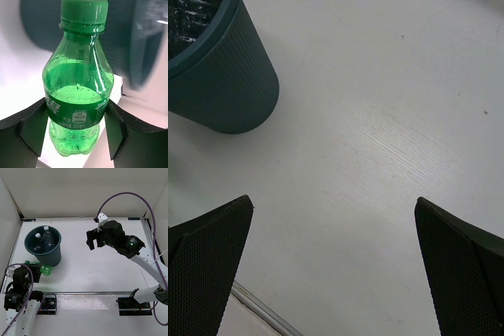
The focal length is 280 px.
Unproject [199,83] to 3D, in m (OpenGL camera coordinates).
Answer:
(-0.151, 0.093, -0.306)

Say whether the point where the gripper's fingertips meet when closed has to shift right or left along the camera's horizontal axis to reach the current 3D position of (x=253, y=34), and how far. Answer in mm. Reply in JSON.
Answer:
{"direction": "left", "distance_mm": 104}

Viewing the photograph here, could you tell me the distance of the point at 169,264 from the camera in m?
0.082

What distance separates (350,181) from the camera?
1.539 ft

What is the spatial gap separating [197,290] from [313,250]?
369 mm

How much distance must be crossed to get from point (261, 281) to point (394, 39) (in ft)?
1.609

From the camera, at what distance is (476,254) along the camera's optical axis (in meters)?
0.081

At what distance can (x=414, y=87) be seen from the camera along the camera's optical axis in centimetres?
48.8

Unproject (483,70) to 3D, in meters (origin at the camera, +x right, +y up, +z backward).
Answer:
(0.264, 0.173, -0.481)

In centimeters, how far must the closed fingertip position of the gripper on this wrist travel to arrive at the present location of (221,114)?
31.7

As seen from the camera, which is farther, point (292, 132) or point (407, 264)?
point (292, 132)

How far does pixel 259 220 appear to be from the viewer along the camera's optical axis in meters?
0.473

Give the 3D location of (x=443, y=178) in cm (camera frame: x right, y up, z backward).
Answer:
(18.1, -1.7, -45.3)

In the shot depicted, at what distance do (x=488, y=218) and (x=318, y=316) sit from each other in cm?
31.6

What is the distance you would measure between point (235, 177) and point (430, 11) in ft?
1.561

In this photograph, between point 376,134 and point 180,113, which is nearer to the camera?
point 180,113

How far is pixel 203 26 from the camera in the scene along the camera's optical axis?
32.5cm

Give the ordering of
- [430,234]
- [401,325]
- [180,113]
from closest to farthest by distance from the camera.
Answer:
[430,234] → [180,113] → [401,325]

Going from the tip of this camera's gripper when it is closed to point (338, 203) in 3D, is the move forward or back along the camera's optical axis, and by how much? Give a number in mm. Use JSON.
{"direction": "forward", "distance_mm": 314}

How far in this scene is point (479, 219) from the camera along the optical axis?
0.435m

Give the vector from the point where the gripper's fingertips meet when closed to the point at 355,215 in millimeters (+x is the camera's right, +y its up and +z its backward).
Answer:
(34, -60, -308)

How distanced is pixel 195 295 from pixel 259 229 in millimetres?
389

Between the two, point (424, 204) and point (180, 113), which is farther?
point (180, 113)

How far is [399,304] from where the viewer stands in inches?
16.68

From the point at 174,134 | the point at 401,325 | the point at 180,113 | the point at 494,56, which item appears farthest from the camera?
the point at 174,134

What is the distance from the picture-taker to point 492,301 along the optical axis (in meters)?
0.071

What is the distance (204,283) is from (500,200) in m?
0.462
